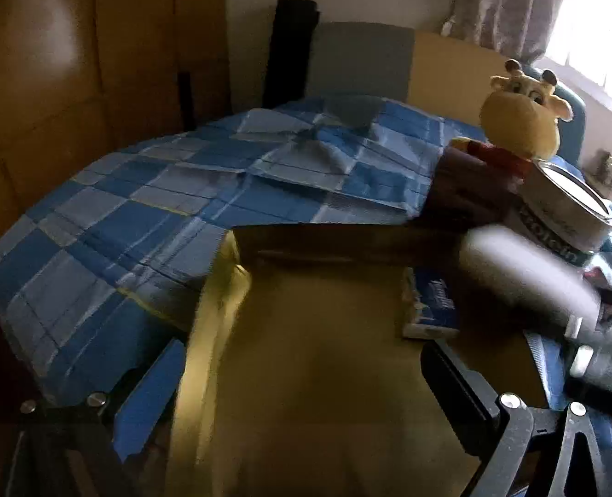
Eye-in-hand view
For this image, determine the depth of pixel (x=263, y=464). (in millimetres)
164 millimetres
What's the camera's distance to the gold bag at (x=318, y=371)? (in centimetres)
22.7 centimetres
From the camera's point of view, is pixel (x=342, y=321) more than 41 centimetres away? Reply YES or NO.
NO
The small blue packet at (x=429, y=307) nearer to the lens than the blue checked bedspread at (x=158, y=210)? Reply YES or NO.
YES
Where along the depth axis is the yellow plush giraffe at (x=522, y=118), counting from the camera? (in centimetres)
22.3 centimetres
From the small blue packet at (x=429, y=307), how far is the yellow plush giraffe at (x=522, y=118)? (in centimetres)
24.1 centimetres
